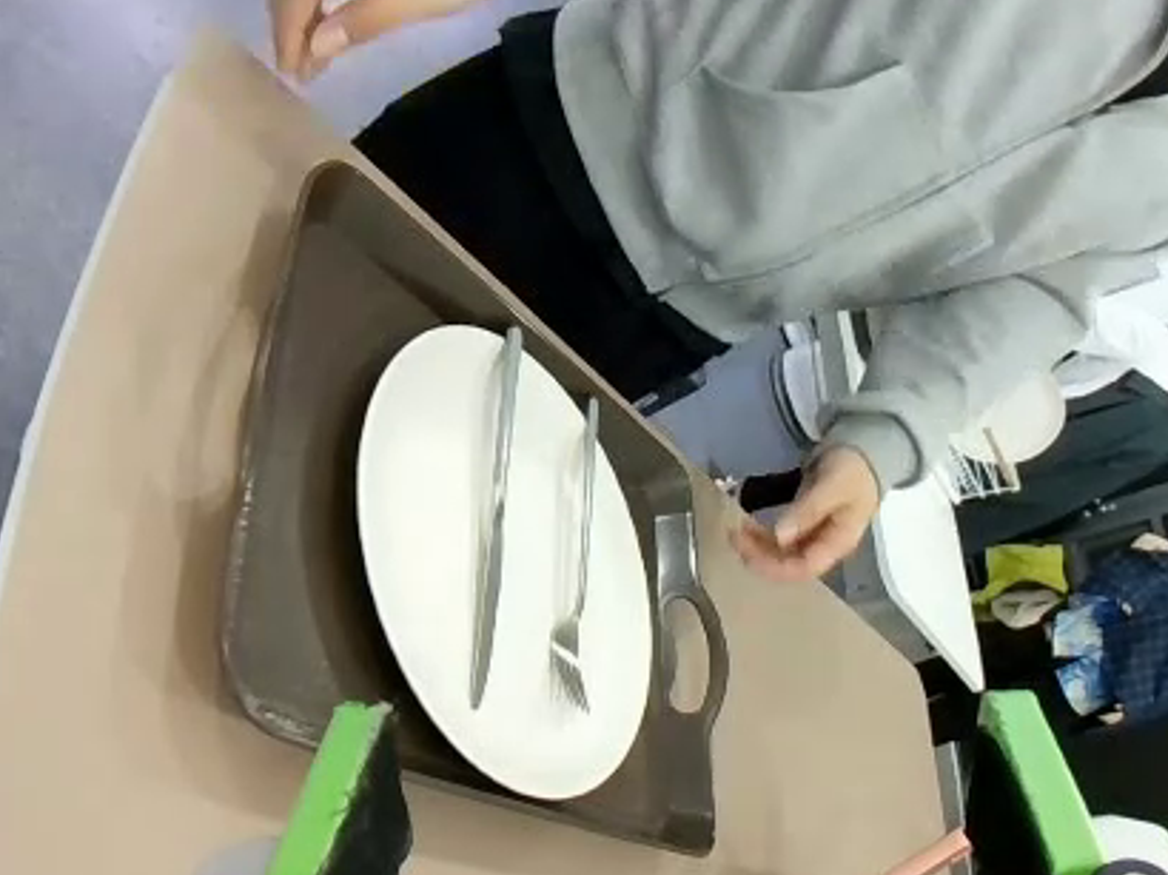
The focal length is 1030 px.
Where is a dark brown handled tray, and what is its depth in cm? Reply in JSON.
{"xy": [368, 280], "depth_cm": 52.2}
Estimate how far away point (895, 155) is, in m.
0.67
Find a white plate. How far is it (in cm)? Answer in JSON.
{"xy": [431, 420], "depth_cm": 51.2}
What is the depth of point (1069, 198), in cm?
68.1
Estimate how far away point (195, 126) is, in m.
0.44
